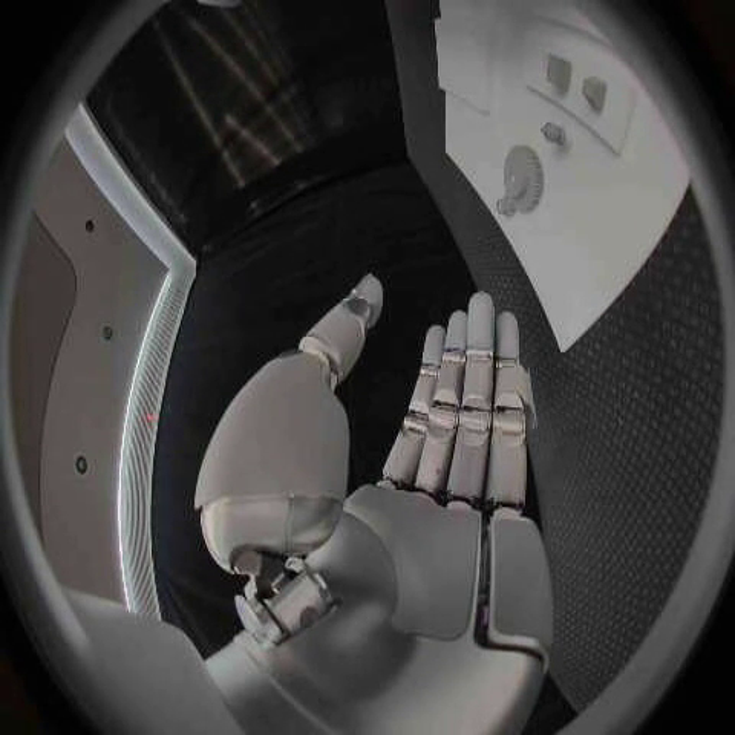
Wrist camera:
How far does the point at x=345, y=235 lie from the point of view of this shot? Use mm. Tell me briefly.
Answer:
1065 mm or so.
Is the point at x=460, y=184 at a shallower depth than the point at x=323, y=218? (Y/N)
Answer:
Y
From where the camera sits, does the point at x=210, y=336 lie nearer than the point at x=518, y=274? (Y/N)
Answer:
N
